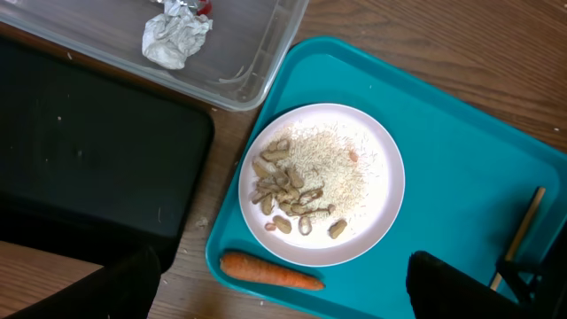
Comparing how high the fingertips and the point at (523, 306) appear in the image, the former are higher.
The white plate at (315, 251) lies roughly 26.0 centimeters from the fingertips.
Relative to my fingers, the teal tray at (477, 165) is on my right.
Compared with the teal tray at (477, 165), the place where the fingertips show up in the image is lower.
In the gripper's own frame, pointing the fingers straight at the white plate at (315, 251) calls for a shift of 3.8 centimeters right and 17.5 centimeters down.
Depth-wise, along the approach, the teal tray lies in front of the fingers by 24.5 centimeters.
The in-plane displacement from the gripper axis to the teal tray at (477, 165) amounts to 23.9 centimeters right and 8.9 centimeters down.
